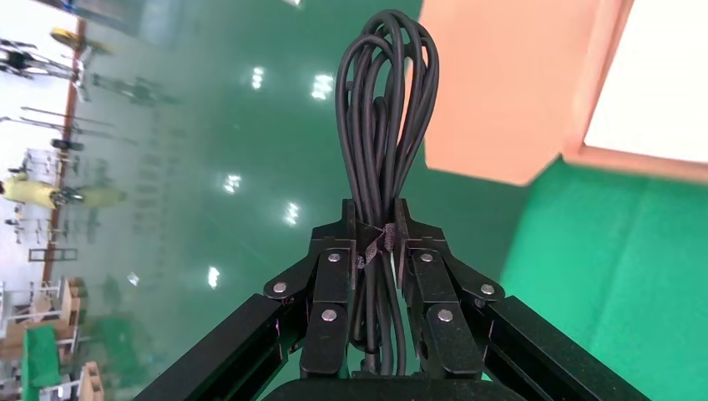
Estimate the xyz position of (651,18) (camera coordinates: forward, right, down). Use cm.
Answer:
(37.5, 30.9, -19.4)

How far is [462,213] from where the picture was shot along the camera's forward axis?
0.508m

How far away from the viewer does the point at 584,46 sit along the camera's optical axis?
387 millimetres

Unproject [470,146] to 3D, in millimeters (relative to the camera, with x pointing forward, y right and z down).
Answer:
(469, 149, -75)

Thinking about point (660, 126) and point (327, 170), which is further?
point (327, 170)

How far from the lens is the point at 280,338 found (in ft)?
0.337

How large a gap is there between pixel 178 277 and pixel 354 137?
1.208 meters

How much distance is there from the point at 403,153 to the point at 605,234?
0.354m

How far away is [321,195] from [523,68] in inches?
16.42

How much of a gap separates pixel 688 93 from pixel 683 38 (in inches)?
2.25

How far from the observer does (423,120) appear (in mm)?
152

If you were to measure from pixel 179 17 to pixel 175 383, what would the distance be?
58.06 inches

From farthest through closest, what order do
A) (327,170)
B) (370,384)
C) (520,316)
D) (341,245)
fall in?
(327,170), (341,245), (520,316), (370,384)

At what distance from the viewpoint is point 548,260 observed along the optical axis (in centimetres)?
43.3

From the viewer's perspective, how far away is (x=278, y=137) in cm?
81.7

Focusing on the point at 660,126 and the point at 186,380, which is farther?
the point at 660,126

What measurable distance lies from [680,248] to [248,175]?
80.9 centimetres

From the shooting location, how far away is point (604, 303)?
0.393 m

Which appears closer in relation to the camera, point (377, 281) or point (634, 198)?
point (377, 281)

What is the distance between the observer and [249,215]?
89.0 cm

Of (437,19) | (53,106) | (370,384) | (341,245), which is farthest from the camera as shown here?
(53,106)

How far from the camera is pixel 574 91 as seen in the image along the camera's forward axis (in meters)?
0.395

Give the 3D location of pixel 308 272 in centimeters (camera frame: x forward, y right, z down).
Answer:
(11.6, -1.5, 2.2)
